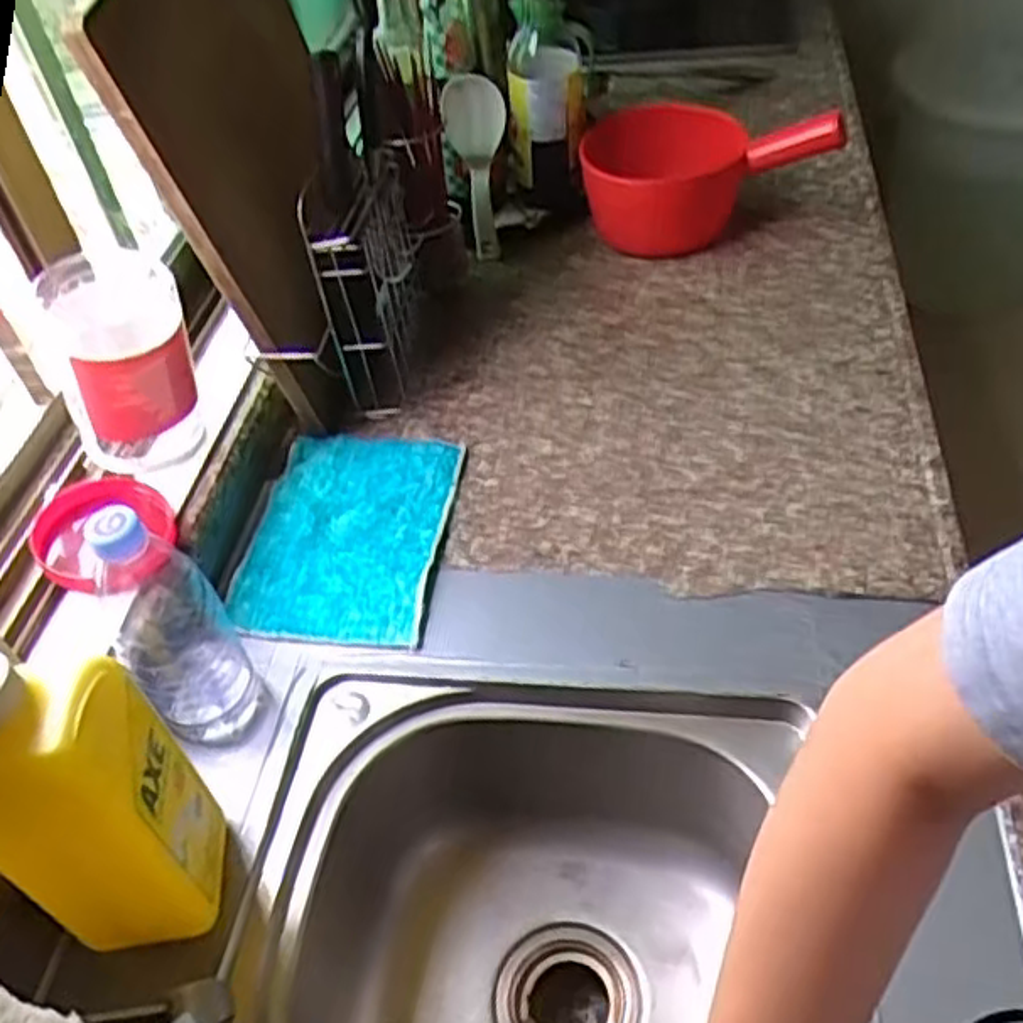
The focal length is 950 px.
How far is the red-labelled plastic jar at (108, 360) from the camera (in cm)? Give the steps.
Opposite edges: (96, 250), (138, 472)
True size: about 18.2 cm
Size in pixels = sqrt((138 - 96)^2 + (472 - 250)^2) = 226 px
Depth = focal length * true size / size in pixels = 950 * 18.2 / 226 = 76.5 cm
